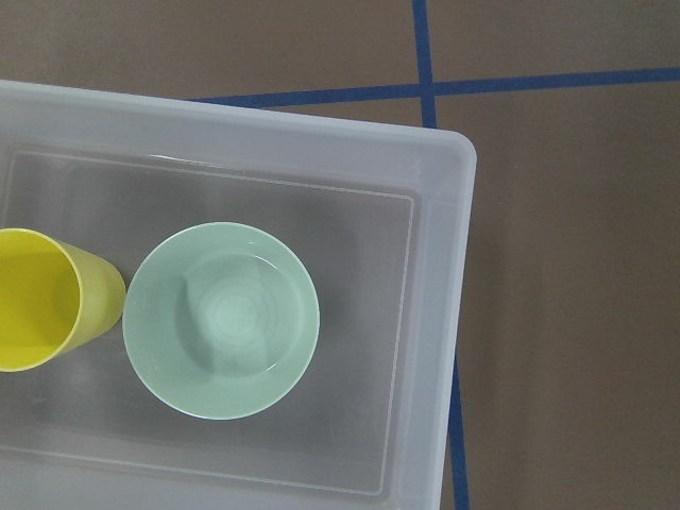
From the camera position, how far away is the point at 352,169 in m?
0.33

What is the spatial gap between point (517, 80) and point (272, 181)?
0.19 metres

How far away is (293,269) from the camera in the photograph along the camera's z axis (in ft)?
1.05

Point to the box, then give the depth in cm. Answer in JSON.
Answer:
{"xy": [452, 320], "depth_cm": 25.0}

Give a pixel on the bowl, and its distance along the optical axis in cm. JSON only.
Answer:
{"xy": [221, 320], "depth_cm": 34.6}

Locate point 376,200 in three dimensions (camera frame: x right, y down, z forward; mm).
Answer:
(26, -41, 352)

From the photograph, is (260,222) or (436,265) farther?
(260,222)

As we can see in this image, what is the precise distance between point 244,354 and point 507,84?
0.883 feet

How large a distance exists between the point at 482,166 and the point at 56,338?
1.024 feet

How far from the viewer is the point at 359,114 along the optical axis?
0.36 meters

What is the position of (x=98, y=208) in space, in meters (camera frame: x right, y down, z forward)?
(-0.173, -0.035, 0.353)

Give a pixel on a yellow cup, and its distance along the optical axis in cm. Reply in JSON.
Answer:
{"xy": [43, 301], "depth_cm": 32.9}

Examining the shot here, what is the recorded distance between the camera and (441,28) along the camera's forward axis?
1.183ft

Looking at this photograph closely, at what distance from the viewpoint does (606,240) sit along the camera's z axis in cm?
35.0

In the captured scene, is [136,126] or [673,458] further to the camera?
[673,458]

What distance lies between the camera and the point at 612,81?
358 mm

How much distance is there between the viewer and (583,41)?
0.36 metres

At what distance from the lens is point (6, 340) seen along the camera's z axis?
29.3cm

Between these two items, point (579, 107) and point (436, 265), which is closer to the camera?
point (436, 265)

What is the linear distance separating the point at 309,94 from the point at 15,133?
0.21 m
